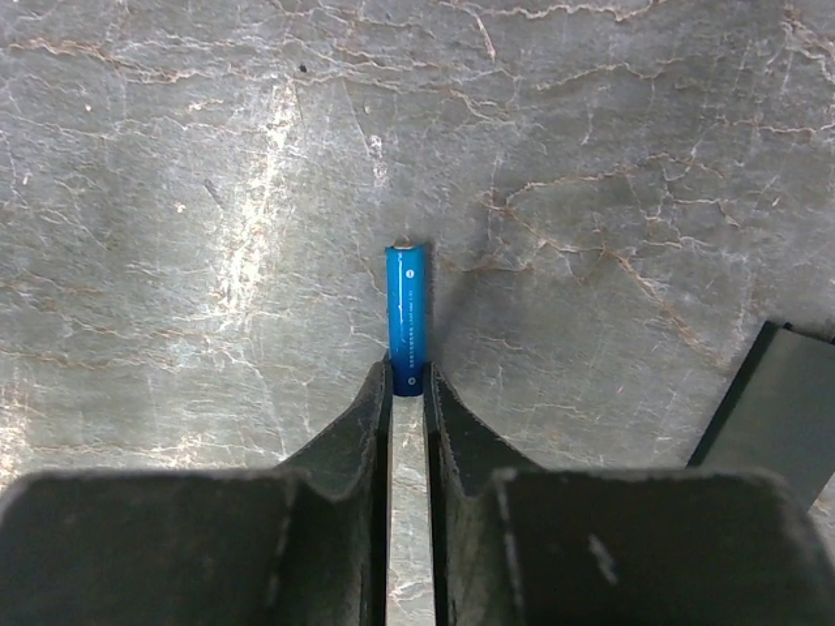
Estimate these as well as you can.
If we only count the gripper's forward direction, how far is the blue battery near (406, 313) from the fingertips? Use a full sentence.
Along the tool axis, the blue battery near (406, 313) sits beyond the tool tip by 0.009 meters.
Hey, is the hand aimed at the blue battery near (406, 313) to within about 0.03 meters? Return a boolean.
true
